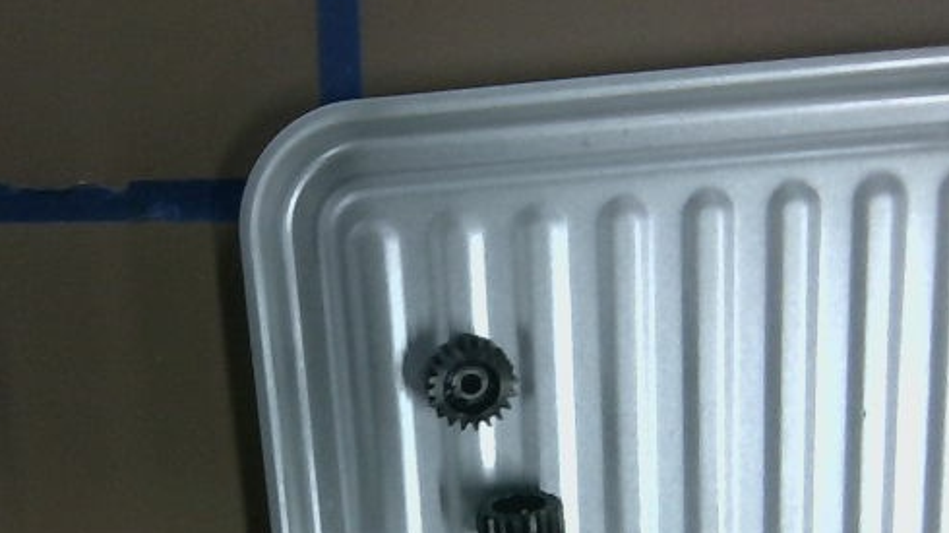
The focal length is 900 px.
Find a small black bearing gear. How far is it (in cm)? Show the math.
Pixel: (471, 378)
Endpoints: (433, 408), (505, 354)
Span in pixels = √((505 − 433)² + (408 − 354)²) = 90 px
Real span ≈ 2.1 cm
Distance from the camera = focal length × real span ÷ span in pixels = 900 × 2.1 ÷ 90 = 21.0 cm
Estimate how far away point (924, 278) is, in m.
0.218
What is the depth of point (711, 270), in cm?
21.8
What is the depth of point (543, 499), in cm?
22.2
